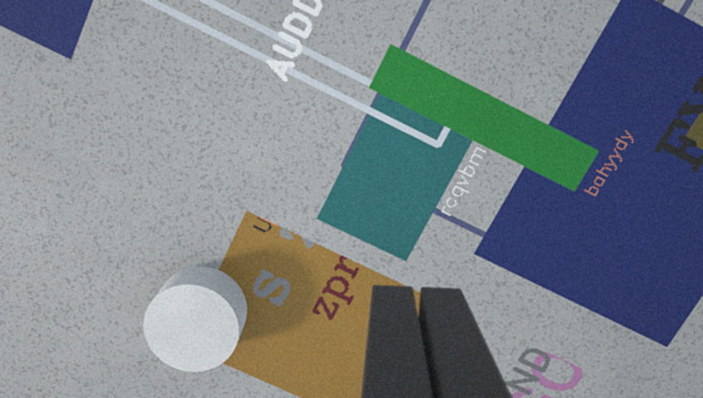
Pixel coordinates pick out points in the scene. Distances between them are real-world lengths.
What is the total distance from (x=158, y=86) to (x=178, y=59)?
1.4 cm

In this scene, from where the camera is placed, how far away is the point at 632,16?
0.835 feet

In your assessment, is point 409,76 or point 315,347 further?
point 315,347

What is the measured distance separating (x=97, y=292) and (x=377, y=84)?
6.02 inches

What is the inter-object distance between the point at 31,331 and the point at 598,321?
0.833 feet

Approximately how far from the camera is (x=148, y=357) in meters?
0.295

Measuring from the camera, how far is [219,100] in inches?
10.41

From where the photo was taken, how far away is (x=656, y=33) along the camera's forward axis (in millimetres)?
256

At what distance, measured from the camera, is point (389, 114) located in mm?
265

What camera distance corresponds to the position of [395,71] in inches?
10.27

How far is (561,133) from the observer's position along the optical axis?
10.50 inches

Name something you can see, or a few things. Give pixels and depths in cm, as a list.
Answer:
- cylinder (196,319): 26.7 cm

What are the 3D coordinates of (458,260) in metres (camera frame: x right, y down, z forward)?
(0.046, 0.027, 0.281)

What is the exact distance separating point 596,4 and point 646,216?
9.1 centimetres

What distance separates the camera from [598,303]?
0.939 feet

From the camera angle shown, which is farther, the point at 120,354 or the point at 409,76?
the point at 120,354

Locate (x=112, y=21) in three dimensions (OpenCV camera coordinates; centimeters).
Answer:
(-9.5, -7.0, 25.7)

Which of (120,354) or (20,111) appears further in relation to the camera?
(120,354)
